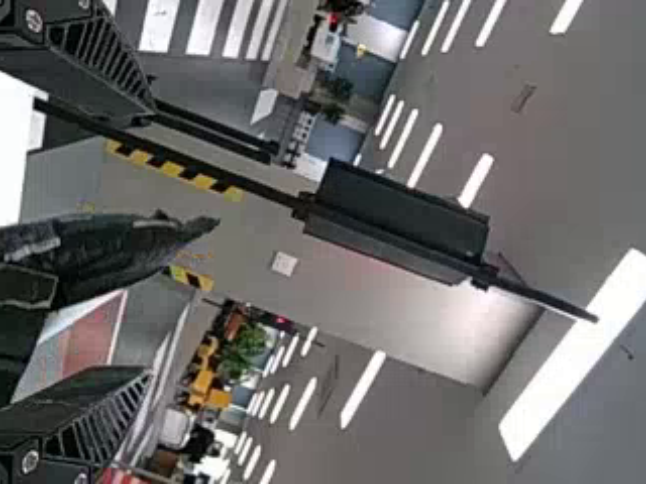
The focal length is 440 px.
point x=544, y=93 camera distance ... 356.9 centimetres.
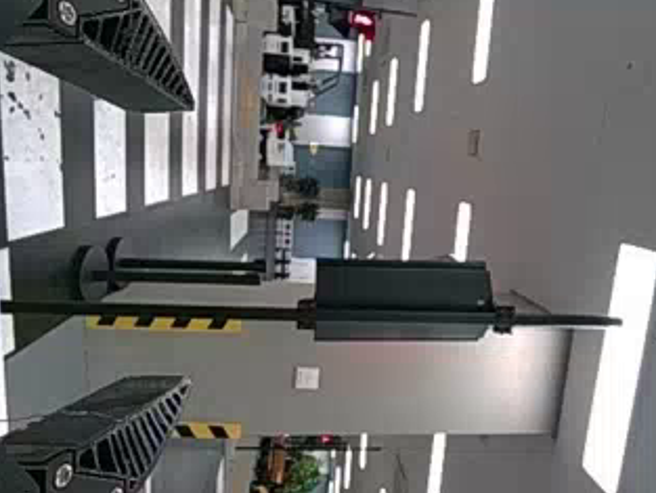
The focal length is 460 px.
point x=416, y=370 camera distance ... 251.7 centimetres.
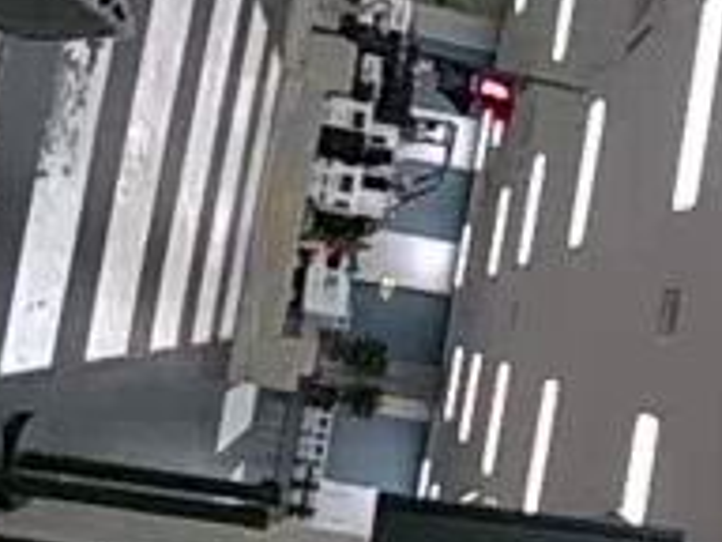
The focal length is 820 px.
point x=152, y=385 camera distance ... 422.4 centimetres.
